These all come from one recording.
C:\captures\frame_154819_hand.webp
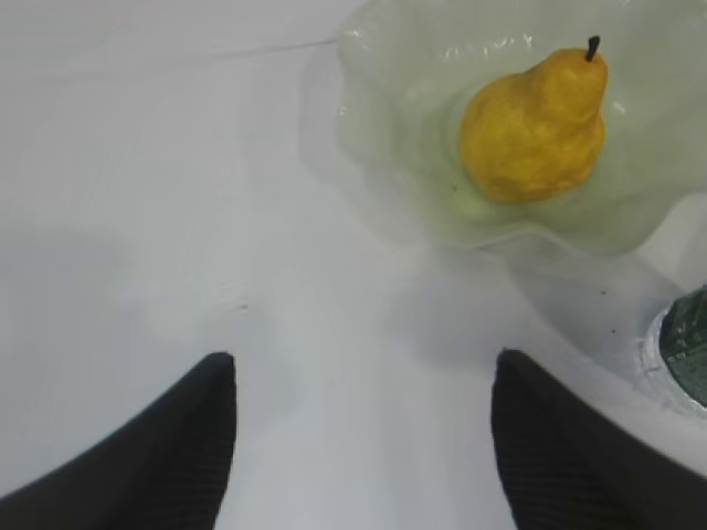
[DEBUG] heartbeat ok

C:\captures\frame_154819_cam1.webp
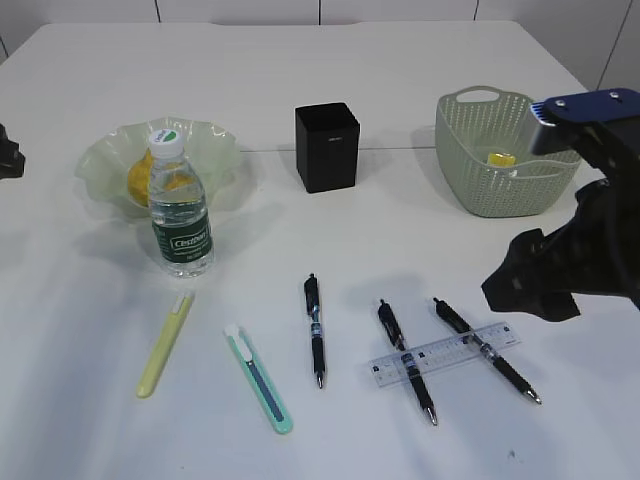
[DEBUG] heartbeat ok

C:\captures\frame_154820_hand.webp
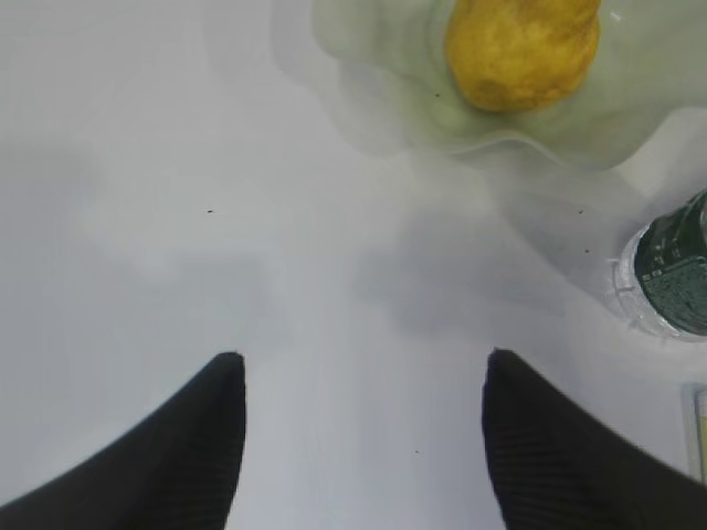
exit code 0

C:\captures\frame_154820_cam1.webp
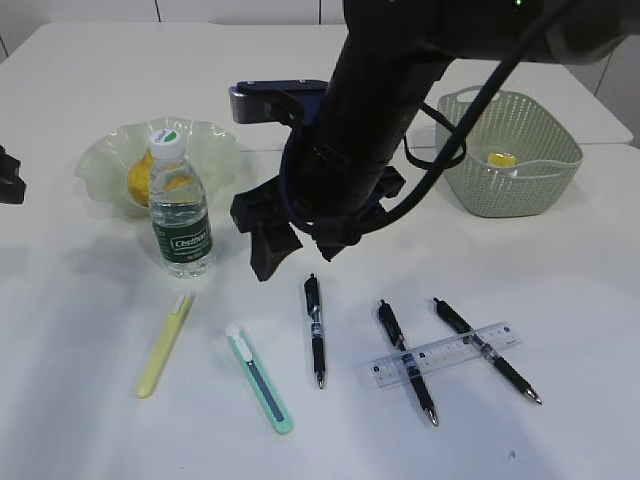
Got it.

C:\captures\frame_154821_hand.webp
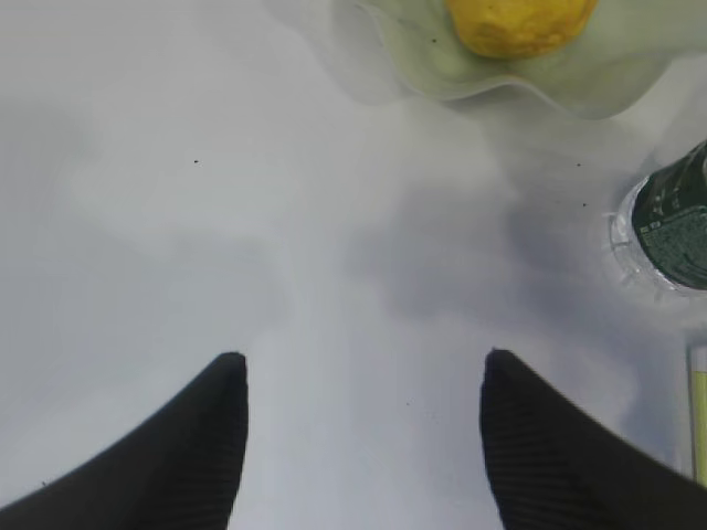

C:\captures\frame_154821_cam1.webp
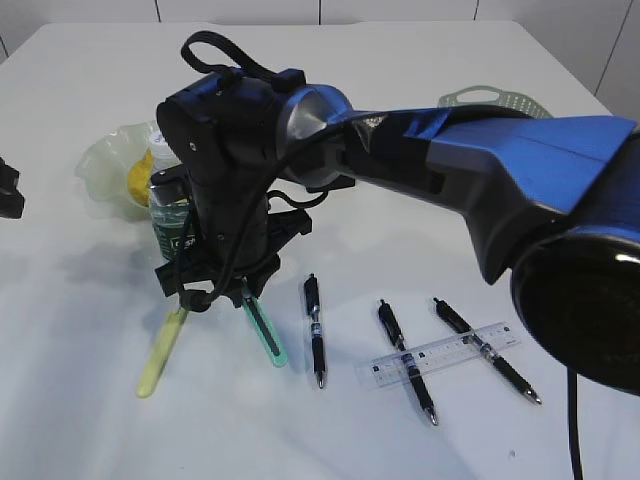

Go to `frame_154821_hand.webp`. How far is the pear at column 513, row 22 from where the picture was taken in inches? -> About 10 in.
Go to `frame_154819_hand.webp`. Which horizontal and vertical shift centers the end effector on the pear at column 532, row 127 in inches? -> Right by 3 in, up by 1 in.
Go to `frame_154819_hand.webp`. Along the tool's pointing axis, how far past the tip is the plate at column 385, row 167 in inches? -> About 7 in.
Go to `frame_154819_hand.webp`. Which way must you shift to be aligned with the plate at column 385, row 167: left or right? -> Right.
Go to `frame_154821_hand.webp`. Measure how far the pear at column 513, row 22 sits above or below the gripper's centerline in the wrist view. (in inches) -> Up by 3 in.
